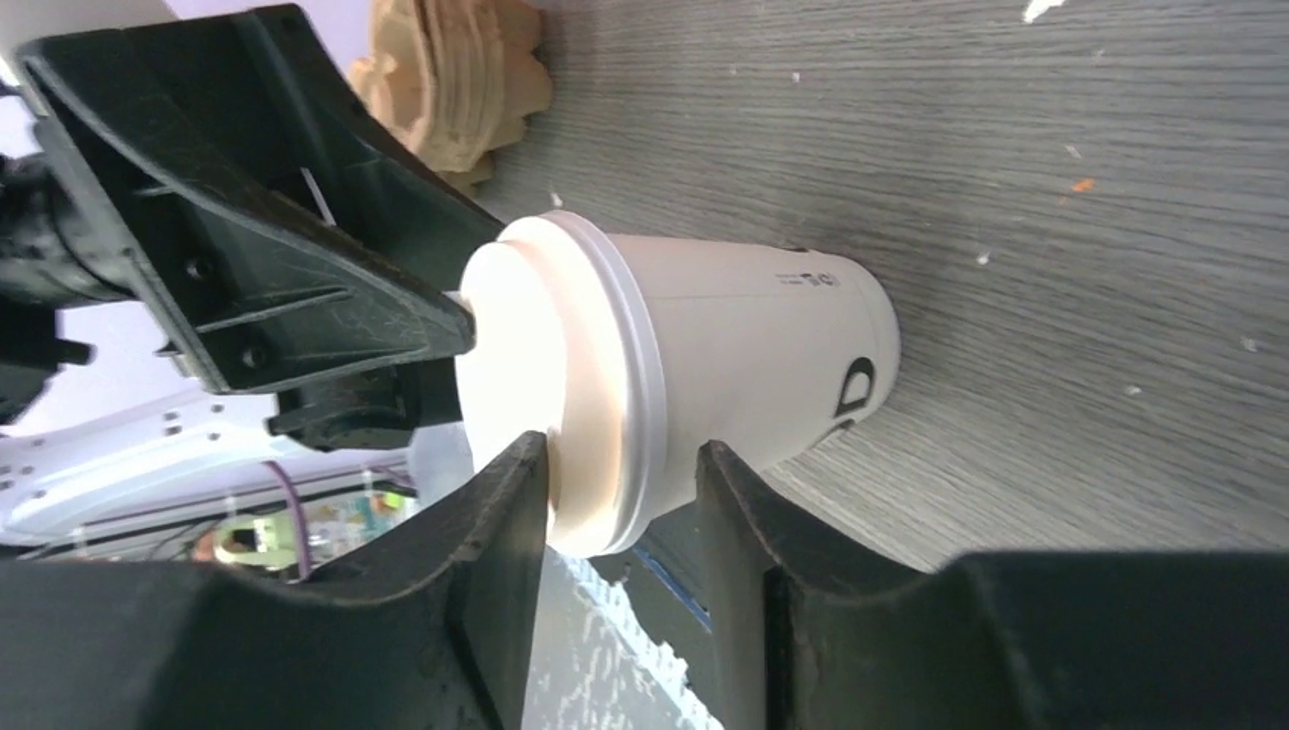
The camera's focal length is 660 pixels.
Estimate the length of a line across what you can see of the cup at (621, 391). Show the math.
Actual size ≈ 11.5 cm
Opposite edges: (457, 364), (840, 428)
Size in pixels = sqrt((840 - 457)^2 + (428 - 364)^2) = 388 px
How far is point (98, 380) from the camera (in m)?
0.62
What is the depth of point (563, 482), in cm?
14.1
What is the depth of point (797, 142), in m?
0.23
